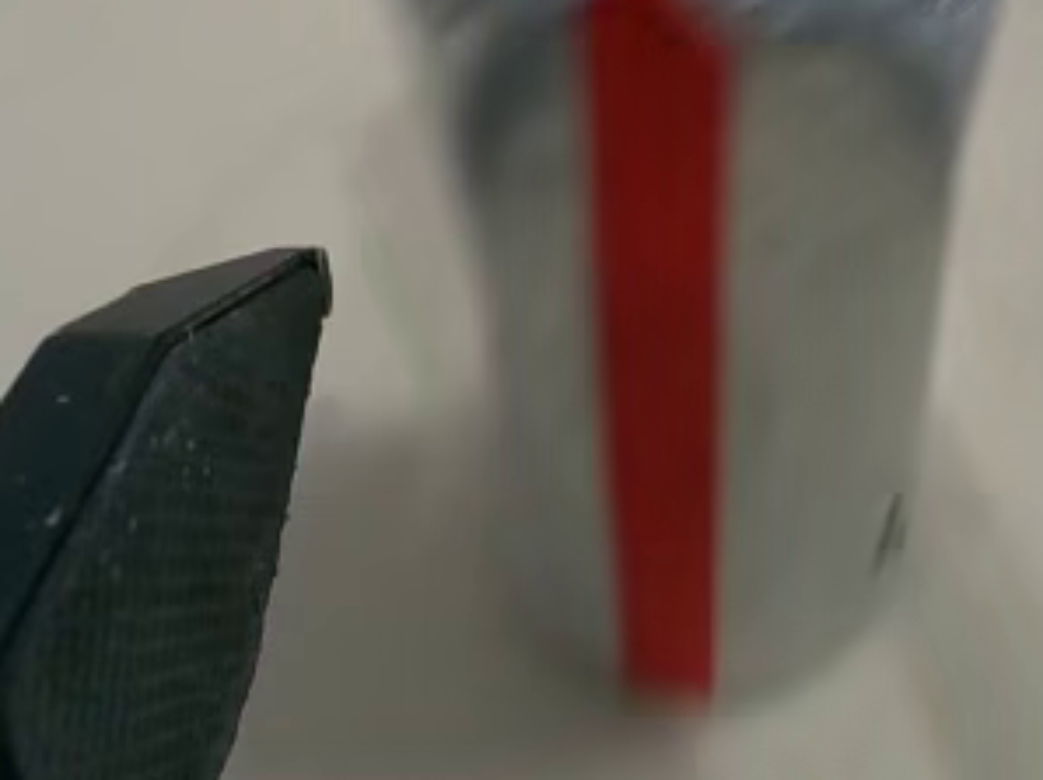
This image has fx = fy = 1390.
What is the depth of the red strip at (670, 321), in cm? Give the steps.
Actual size ≈ 1.1 cm
Edges: (596, 321), (722, 321)
Apparent size = 722 − 596 = 126 px
Distance = focal length × actual size / apparent size = 1390 × 1.1 / 126 = 12.1 cm
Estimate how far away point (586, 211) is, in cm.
11.0
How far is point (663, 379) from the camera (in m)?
0.12
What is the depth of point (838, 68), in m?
0.10
